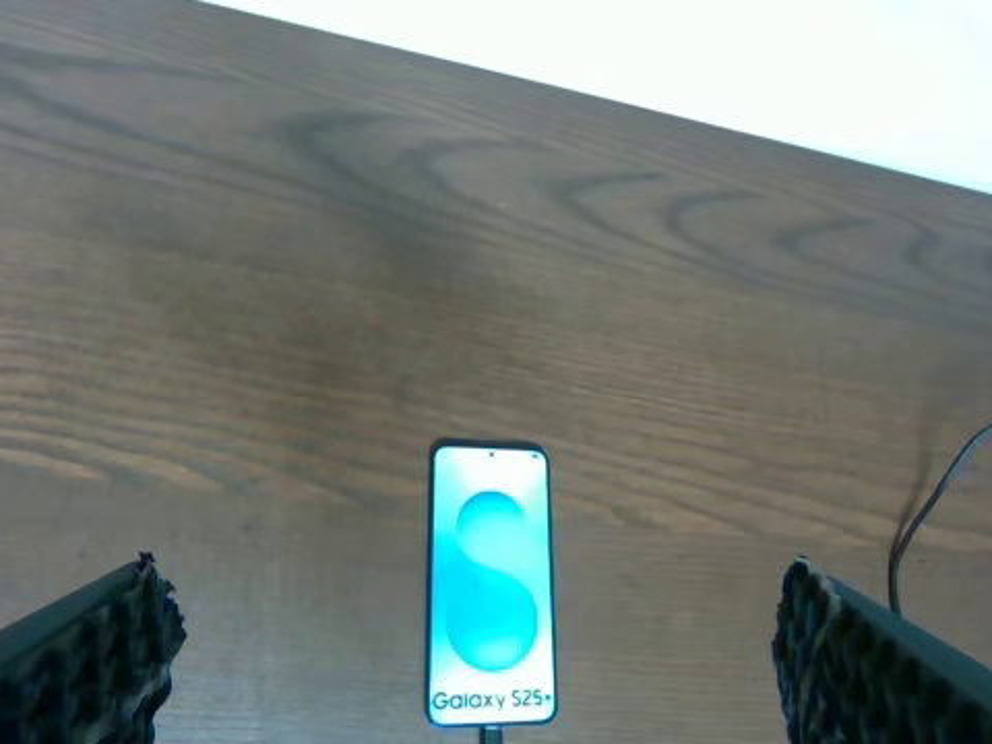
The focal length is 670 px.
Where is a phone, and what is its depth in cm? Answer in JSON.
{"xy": [490, 639], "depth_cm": 38.6}
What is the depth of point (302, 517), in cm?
38.9
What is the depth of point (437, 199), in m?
0.49
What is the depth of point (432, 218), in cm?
48.0
